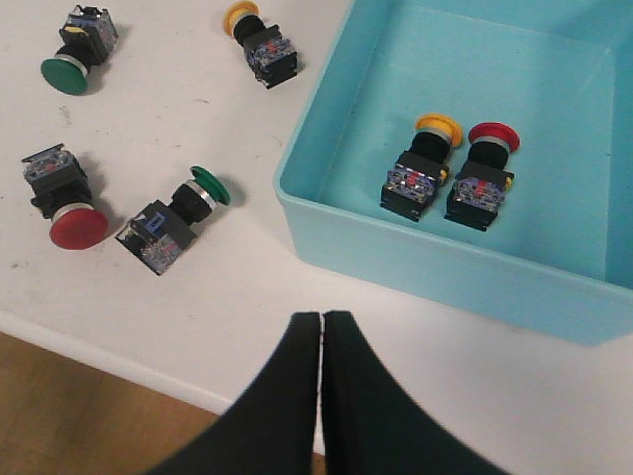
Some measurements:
The spot at (148, 231) is at a depth of 13.7 inches.
The image puts the spot at (264, 76) at a depth of 17.4 inches.
The estimated depth of the spot at (540, 199) from the camera is 15.8 inches.
The straight-line distance between the spot at (148, 231) and the spot at (177, 215) is 0.9 inches.
The estimated depth of the spot at (177, 215) from the camera is 13.9 inches.
